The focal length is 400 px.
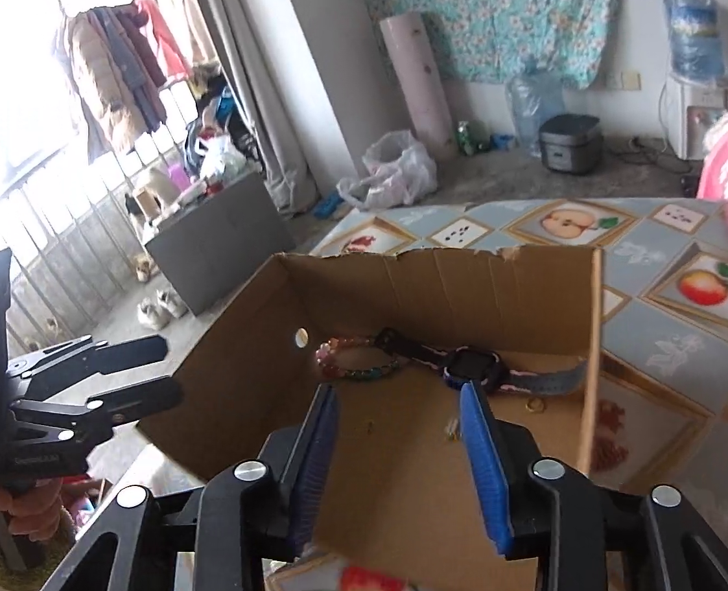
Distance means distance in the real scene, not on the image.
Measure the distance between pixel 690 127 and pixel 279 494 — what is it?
1.901 metres

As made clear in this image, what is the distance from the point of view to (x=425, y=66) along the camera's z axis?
5.362ft

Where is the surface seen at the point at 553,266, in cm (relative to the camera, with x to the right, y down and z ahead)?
(13.3, -2.1, 25.7)

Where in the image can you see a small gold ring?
(534, 405)

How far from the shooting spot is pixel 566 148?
1345 mm

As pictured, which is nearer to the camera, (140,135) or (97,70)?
(97,70)

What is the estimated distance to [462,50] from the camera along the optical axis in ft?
5.378

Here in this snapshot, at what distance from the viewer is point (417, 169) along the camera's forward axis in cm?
161.3

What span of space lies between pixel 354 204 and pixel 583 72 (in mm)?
1219

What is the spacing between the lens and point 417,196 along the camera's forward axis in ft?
5.410

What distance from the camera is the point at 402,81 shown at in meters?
1.712

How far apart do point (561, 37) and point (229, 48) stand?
4.884ft

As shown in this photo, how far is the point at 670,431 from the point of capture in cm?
20.9

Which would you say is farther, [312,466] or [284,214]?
[284,214]

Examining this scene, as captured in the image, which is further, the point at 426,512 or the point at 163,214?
the point at 163,214

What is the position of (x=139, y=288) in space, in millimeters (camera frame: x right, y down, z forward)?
(-1367, -43, 2136)

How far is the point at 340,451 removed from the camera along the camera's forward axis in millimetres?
318

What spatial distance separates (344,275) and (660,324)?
11.53 inches
